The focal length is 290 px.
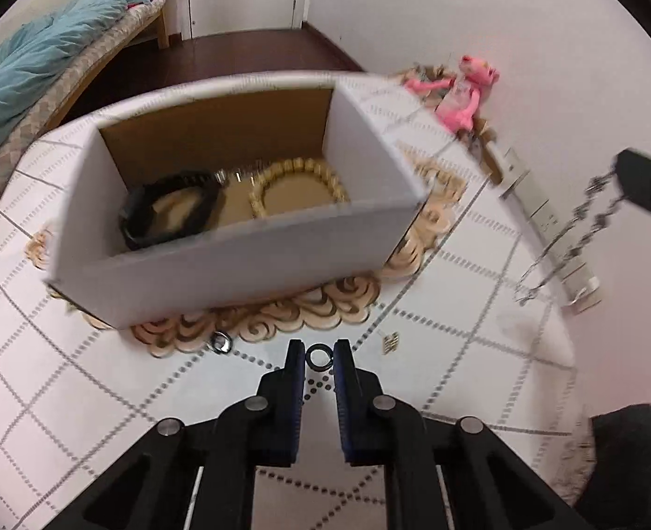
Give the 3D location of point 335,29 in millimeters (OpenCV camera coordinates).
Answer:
(72, -1441, 1313)

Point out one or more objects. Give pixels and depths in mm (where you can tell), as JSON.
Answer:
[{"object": "box", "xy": [240, 264], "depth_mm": 123}, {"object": "small dark ring", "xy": [319, 357]}, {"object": "dangling chain", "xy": [582, 211]}, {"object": "table", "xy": [81, 404]}]

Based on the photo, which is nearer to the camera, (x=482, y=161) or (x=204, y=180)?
(x=204, y=180)

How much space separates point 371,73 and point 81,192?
139.3 centimetres

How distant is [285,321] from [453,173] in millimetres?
216

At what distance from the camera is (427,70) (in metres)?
0.726

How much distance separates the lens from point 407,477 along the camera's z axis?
48mm

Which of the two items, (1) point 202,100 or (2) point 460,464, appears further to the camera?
(1) point 202,100

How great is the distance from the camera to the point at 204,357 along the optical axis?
0.468ft

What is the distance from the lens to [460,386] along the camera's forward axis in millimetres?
155

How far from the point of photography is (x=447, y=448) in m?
0.062

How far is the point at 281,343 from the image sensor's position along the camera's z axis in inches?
6.07

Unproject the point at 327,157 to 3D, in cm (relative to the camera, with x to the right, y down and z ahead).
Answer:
(0.2, -8.7, 22.1)

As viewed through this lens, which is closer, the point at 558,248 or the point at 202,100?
the point at 202,100

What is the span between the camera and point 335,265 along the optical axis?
15.7 cm

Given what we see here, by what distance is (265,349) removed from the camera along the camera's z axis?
0.151m

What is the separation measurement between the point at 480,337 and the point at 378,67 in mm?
1305

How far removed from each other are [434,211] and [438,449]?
0.641 feet
